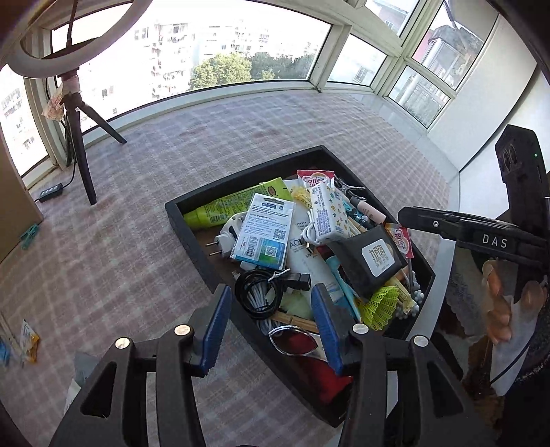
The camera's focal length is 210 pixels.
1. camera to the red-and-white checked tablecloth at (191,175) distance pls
Not found.
